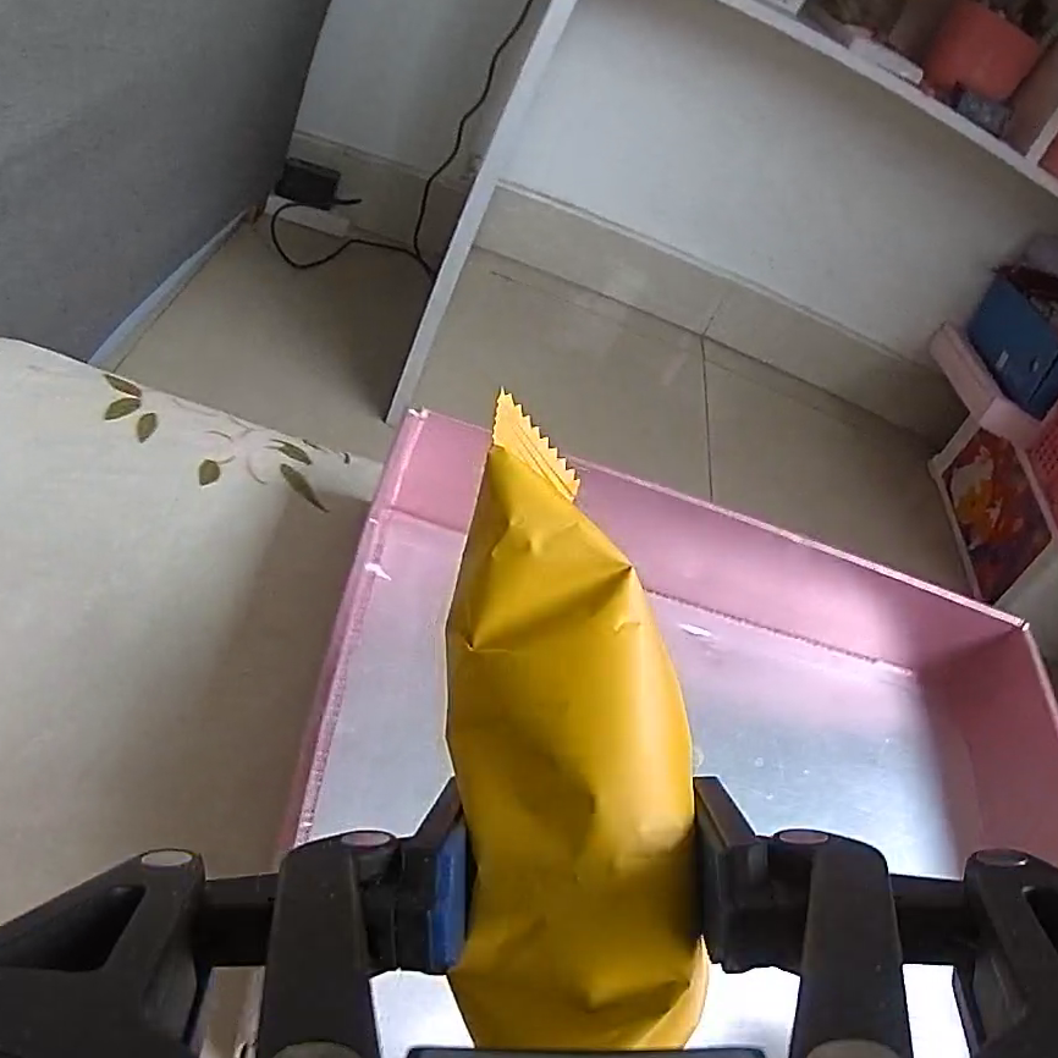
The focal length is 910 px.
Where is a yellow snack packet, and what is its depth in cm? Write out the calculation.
Pixel: (566, 709)
Edges: (447, 722), (685, 719)
Size in pixels = √((685 - 447)² + (722 - 719)²) = 238 px
Actual size ≈ 3.3 cm
Depth = focal length × actual size / size in pixels = 910 × 3.3 / 238 = 12.6 cm
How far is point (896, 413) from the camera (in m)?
1.213
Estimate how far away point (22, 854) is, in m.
0.180
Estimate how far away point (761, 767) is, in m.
0.290
